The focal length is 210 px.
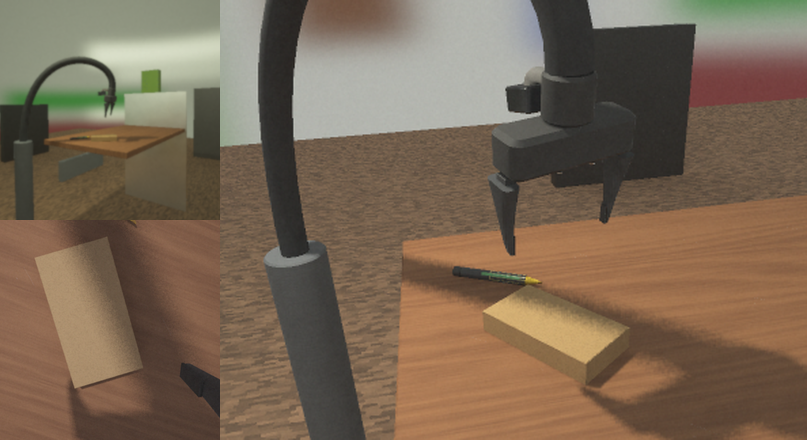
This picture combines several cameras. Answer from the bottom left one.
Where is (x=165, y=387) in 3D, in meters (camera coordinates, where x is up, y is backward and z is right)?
(-0.072, -0.278, 0.068)

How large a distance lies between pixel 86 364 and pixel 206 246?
19.8 cm

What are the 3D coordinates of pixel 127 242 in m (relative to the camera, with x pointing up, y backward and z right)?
(0.102, -0.256, 0.020)

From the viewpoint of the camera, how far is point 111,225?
251mm

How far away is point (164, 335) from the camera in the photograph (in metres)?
0.272

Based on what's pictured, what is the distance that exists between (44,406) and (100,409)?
6.9cm

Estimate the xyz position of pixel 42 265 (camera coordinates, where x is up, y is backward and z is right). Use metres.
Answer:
(0.067, -0.216, -0.070)

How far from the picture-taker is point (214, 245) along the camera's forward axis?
272 mm

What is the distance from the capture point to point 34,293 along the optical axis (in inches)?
9.58

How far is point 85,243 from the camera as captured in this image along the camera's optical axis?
22.2 cm

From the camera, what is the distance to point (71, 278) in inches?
8.76

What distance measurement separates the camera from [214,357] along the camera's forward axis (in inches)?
11.20

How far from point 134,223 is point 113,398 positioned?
0.211 metres

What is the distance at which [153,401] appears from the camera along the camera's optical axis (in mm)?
277

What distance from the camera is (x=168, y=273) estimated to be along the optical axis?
0.266 metres

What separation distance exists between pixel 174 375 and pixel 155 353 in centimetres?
3.7
